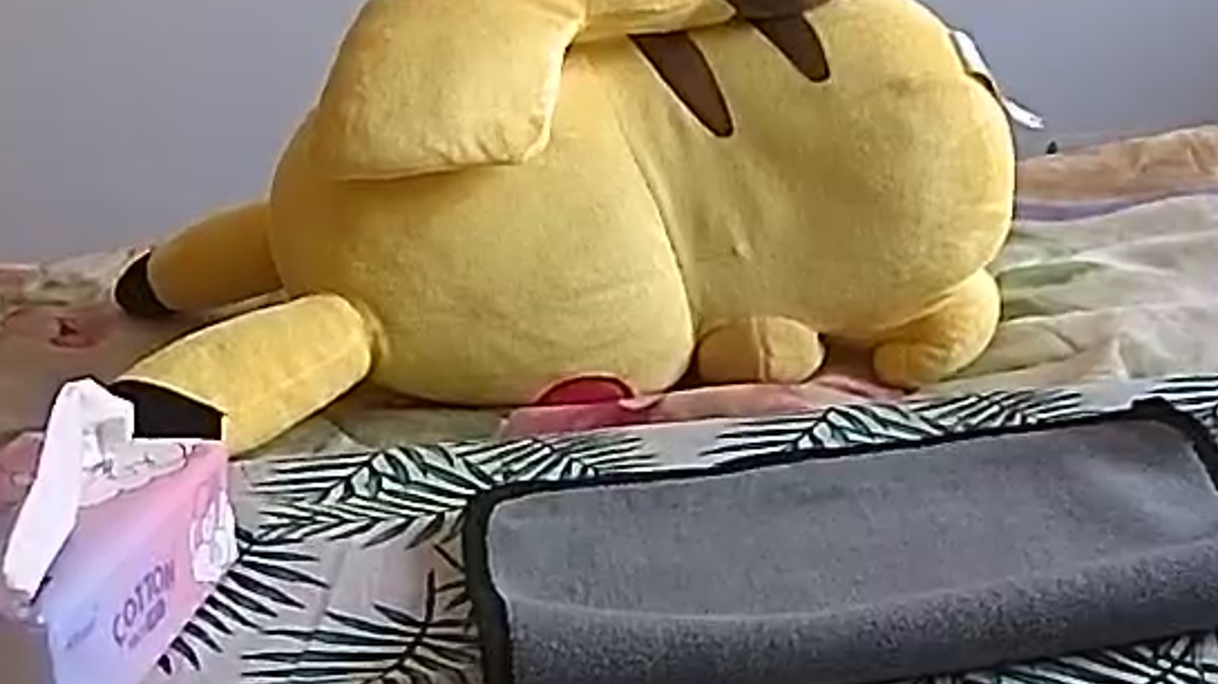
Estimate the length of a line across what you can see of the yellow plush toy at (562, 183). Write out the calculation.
Actual size ≈ 44.8 cm
Endpoints: (213, 217), (1009, 140)
Size in pixels = √((1009 - 213)² + (217 - 140)²) = 800 px
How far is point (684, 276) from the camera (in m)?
0.822
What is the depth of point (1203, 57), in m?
1.826
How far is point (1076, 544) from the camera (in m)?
0.561
